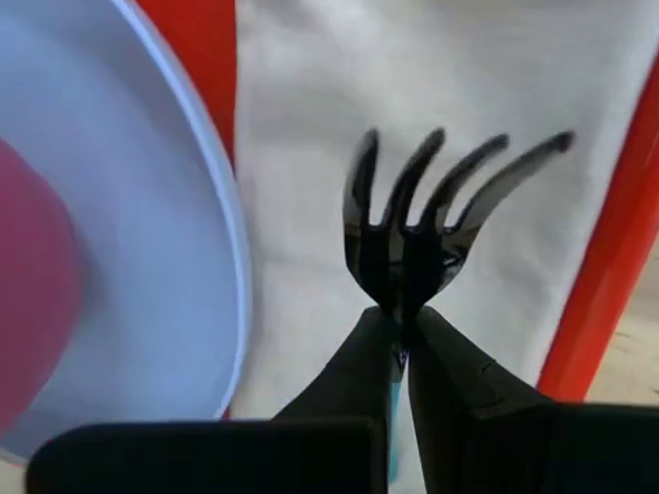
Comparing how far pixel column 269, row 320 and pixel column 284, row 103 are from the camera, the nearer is pixel column 284, row 103.
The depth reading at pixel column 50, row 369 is 164 mm.
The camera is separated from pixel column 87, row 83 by 174 mm.
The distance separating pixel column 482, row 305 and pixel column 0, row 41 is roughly 208 mm.
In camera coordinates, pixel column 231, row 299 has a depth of 182 mm.
